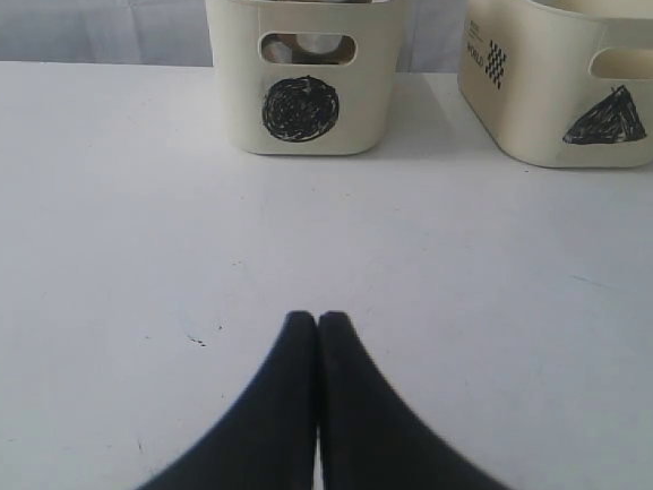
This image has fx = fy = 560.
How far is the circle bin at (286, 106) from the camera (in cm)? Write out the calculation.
Physical size ~ 15.5 cm
Edges: (213, 56), (397, 56)
Size in the image = 397 - 213 = 184 px
Depth = focal length * physical size / size in the image = 560 * 15.5 / 184 = 47.2 cm
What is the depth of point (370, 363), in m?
0.092
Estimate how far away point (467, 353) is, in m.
0.330
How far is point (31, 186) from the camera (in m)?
0.463
